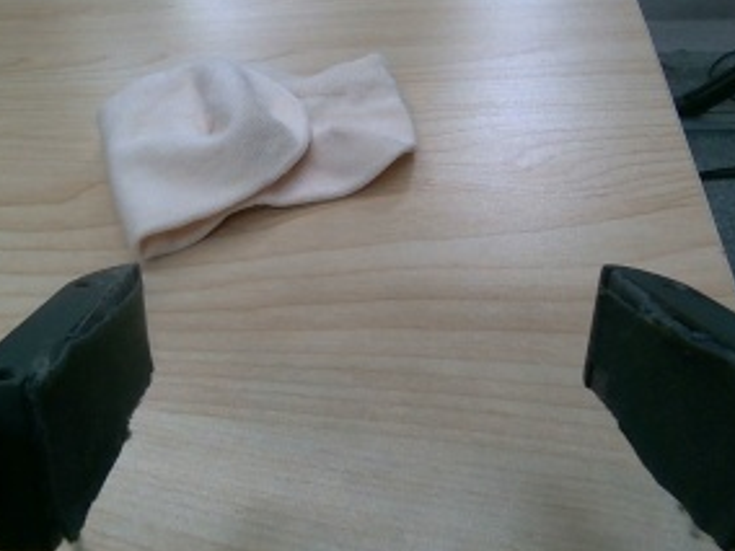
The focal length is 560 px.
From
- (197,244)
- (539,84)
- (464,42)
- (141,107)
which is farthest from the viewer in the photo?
(464,42)

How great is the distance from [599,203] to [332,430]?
0.11 m

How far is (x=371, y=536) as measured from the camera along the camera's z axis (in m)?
0.12

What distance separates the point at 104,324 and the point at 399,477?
73 millimetres

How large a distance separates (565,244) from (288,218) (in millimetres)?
83

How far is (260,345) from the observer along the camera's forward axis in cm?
14.8

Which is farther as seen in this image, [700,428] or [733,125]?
[733,125]

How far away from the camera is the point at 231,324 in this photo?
0.502 feet

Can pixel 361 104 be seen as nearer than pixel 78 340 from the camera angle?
No

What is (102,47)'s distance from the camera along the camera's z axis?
28.0cm

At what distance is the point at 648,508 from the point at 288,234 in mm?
116

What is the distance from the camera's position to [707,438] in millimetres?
72

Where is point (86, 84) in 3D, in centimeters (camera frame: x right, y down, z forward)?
(-13.4, -9.2, 25.6)

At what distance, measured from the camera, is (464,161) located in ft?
0.63

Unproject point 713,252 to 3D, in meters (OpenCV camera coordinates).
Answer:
(0.092, -0.006, 0.158)

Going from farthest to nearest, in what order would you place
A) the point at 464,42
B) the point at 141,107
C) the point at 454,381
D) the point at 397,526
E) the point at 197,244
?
the point at 464,42
the point at 141,107
the point at 197,244
the point at 454,381
the point at 397,526

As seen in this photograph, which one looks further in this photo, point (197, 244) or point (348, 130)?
point (348, 130)

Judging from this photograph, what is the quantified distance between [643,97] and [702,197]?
0.186 ft

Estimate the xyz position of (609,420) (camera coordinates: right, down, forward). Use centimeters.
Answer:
(5.3, 3.2, 12.8)

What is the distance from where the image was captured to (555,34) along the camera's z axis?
0.805 feet

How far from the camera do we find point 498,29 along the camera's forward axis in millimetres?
254

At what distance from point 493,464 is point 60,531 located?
0.09 metres

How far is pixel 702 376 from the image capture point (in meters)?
0.07
